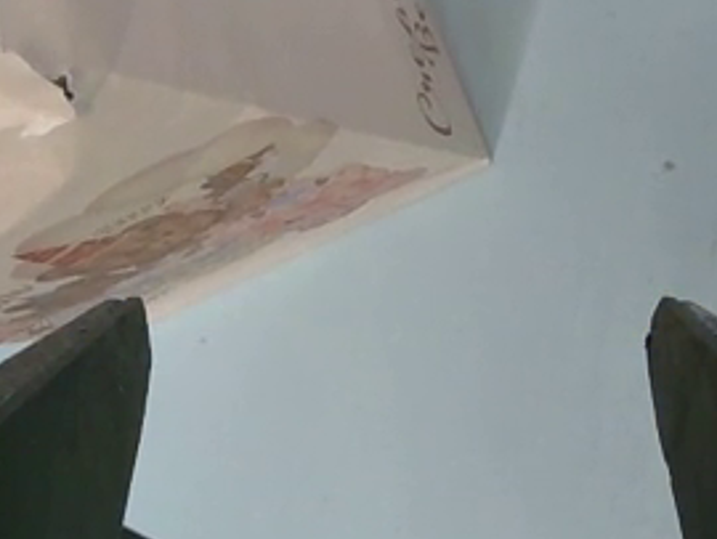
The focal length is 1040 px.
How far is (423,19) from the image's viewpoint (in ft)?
1.43

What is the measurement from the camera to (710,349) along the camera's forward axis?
0.397ft

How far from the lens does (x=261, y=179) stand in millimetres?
341

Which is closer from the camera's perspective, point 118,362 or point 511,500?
point 118,362

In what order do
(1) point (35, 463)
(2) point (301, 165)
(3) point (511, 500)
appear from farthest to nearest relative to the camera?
(3) point (511, 500) → (2) point (301, 165) → (1) point (35, 463)

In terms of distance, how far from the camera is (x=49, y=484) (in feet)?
0.37

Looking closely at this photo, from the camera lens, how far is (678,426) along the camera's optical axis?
0.443ft

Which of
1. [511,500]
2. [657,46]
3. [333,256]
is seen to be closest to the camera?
[657,46]

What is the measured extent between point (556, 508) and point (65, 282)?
221mm

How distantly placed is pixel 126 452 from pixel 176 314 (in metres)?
0.39

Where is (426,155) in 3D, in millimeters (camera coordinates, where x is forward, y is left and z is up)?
(395, -26, 44)

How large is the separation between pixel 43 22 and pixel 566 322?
277 millimetres

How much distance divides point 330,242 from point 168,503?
159 millimetres

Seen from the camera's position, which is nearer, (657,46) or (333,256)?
(657,46)

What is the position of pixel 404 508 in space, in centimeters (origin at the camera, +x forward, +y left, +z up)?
(47.2, -2.1, -10.6)

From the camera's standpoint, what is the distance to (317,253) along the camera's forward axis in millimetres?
489

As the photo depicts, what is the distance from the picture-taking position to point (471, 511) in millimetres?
457

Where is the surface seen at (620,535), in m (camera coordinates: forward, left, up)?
(0.428, -0.108, -0.109)

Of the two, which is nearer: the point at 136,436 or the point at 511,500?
the point at 136,436

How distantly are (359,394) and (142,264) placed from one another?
0.441ft

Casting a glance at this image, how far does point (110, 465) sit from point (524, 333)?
326 millimetres

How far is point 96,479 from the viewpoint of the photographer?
0.420 ft

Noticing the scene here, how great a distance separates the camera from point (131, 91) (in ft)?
0.80
